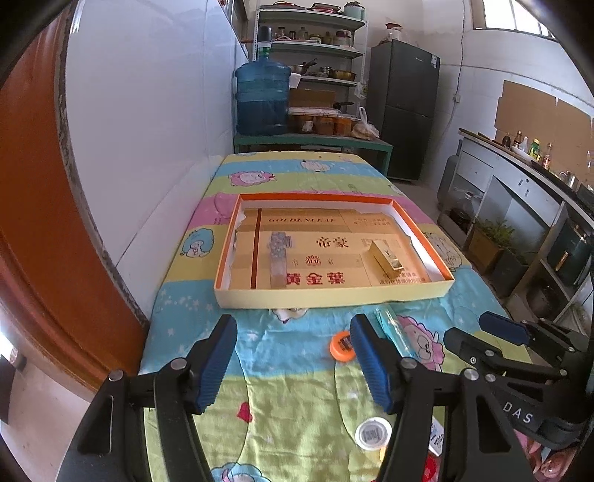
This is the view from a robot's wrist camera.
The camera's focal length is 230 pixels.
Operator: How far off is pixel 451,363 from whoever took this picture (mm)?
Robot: 191 millimetres.
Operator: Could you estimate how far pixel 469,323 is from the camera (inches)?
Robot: 9.2 inches.
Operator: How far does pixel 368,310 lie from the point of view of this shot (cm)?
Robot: 24.9 centimetres.
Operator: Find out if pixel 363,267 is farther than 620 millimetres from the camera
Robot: No.
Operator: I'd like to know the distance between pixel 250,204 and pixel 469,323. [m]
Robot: 0.405 metres.
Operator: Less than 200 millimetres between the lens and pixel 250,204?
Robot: No.
